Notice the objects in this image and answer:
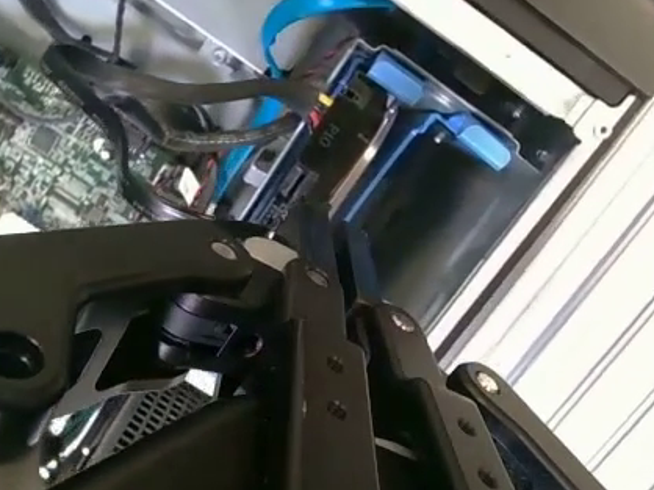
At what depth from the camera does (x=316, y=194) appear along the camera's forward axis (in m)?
0.194

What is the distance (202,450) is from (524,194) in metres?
0.140

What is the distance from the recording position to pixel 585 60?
0.556ft

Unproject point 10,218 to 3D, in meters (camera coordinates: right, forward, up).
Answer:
(-0.169, 0.324, 0.014)

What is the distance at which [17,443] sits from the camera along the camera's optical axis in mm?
69

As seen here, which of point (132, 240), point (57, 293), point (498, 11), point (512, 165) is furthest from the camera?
point (512, 165)

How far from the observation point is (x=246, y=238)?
133mm

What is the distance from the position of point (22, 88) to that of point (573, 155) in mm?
270

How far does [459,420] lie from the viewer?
0.097 m

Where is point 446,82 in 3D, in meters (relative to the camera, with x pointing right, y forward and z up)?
(0.035, 0.185, 0.048)

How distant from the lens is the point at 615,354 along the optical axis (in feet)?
1.176

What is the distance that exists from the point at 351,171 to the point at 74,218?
0.196m

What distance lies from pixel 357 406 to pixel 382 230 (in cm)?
25.3

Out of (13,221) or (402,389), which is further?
(13,221)

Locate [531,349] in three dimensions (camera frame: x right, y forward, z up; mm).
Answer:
(118, 361, -61)

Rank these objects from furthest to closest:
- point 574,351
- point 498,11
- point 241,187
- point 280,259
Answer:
1. point 574,351
2. point 241,187
3. point 498,11
4. point 280,259

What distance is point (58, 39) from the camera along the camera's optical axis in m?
0.315

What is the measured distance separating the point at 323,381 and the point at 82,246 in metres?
0.042

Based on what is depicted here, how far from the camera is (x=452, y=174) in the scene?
0.913ft

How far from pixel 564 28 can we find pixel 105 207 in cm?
24.3

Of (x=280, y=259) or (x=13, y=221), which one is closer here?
(x=280, y=259)

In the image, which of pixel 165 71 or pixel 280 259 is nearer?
pixel 280 259

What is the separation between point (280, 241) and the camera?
139mm
